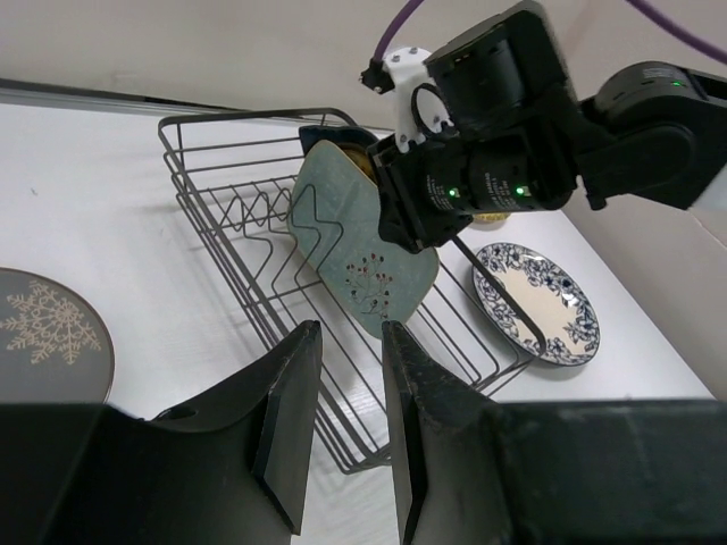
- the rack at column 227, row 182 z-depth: 0.589 m
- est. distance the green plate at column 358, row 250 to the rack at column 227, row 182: 0.233 m
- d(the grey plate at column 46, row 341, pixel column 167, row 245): 0.156 m
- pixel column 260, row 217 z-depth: 0.569 m
